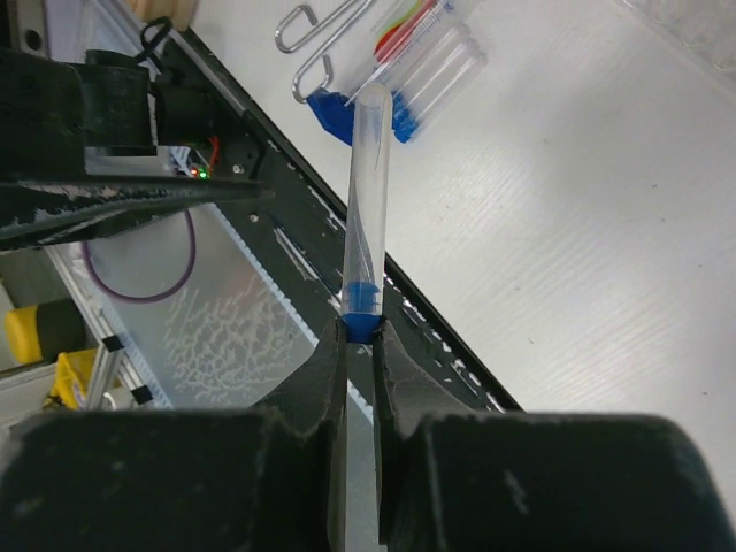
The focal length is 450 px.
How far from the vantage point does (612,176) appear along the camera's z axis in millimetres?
276

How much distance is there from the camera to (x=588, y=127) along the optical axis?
0.912ft

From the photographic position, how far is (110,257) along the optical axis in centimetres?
72.2

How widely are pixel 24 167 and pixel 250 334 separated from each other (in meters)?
0.41

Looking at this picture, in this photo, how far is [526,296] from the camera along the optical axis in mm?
325

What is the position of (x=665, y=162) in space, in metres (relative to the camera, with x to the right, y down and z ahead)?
(0.173, -0.067, 0.258)

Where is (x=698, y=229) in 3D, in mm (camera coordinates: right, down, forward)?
(190, -28, 255)

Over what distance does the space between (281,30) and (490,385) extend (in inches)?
14.34

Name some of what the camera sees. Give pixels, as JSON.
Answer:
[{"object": "clear tube", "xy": [368, 206]}]

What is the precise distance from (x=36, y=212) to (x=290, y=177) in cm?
34.0

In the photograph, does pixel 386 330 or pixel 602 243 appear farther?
pixel 602 243

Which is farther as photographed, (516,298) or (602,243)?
(516,298)

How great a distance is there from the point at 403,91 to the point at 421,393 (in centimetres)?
31.1

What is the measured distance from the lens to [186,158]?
53.9cm

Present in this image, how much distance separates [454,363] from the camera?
1.217ft

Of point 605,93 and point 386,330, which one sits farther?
point 605,93

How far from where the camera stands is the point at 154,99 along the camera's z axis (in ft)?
1.39

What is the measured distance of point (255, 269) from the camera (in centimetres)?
49.9
